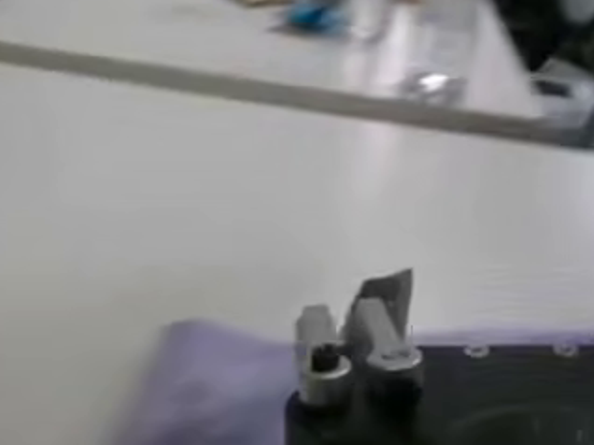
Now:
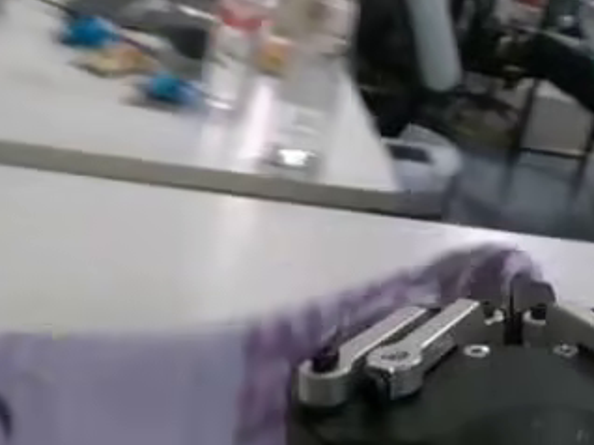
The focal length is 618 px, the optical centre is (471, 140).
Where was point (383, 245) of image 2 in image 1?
[530, 175]
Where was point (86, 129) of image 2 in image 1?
[236, 56]
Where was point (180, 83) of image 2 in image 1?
[322, 11]
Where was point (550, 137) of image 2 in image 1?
out of view
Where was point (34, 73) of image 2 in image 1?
[191, 6]
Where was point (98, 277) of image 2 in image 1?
[245, 197]
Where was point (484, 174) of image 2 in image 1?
out of view
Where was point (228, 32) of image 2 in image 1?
out of view
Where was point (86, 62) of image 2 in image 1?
out of view
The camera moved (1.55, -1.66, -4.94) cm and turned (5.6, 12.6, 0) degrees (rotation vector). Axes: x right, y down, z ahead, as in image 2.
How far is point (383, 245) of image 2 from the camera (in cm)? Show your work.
Match in image 1: (530, 175)
Lens distortion: small
Without the rotation = (530, 175) rotated by (-5.6, -12.6, 0) degrees = (393, 237)
Disparity in x = 393 - 383 = 10 px
Pixels from centre = 393 - 471 = -78 px
Depth = (focal length * move right - pixels from centre * move ahead) / disparity = (618 * 1.55 - (-78) * (-4.94)) / 10 = (957.9 - 385.32) / 10 = 572.58 / 10 = 57.3 cm
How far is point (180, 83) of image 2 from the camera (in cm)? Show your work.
Match in image 1: (322, 11)
Lens distortion: small
Without the rotation = (322, 11) rotated by (-5.6, -12.6, 0) degrees = (171, 65)
Disparity in y = 65 - 83 = -18 px
Pixels from centre = 65 - 140 = -75 px
Depth = (focal length * move down - pixels from centre * move ahead) / disparity = (618 * (-1.66) - (-75) * (-4.94)) / (-18) = (-1025.88 - 370.5) / (-18) = -1396.38 / (-18) = 77.6 cm
